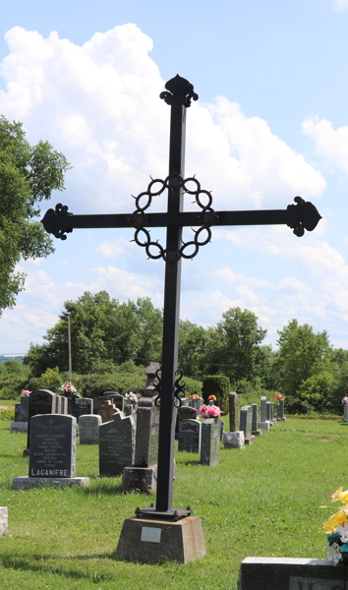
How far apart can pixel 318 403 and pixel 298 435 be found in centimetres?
2725

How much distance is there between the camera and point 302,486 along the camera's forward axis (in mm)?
11688

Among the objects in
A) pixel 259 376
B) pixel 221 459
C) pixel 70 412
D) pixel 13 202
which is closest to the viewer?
pixel 221 459

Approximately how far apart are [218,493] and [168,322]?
549cm

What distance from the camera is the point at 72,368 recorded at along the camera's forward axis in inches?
2440

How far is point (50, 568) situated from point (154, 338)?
229ft

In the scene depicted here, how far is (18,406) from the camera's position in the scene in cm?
2420

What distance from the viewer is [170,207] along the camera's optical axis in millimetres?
6148

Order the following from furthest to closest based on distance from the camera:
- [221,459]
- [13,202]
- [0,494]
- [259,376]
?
[259,376], [13,202], [221,459], [0,494]

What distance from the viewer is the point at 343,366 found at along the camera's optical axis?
54.0 m

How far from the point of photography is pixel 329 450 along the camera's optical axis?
60.7ft

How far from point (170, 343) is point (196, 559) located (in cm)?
219

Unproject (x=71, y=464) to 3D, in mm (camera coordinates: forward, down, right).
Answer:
(10750, 2989, -1811)

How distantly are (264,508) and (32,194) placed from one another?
87.5 ft

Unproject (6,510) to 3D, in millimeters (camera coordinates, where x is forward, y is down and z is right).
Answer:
(7336, 2596, -2016)

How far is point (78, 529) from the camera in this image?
7.60 metres

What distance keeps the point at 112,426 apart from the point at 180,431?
16.8 ft

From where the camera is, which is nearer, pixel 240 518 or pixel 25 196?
pixel 240 518

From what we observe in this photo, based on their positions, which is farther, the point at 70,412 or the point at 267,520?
the point at 70,412

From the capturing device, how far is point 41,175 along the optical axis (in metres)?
32.9

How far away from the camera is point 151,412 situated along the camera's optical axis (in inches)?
442

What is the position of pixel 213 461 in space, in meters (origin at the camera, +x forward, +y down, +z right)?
(14.57, 3.98, 0.95)
